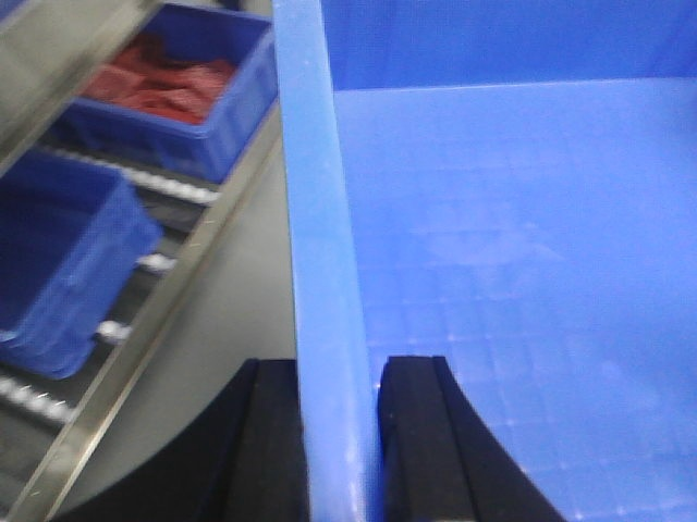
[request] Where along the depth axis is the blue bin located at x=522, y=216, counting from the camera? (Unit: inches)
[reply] 12.4 inches
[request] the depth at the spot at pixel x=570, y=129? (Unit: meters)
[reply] 0.339 meters
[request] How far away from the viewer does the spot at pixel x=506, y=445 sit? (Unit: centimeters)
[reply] 26.7 centimeters
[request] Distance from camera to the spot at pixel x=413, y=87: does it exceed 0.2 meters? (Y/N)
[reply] Y
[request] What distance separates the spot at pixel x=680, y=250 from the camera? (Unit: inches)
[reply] 12.2 inches
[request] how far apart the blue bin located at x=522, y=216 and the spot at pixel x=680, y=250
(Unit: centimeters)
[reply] 9.1 centimeters
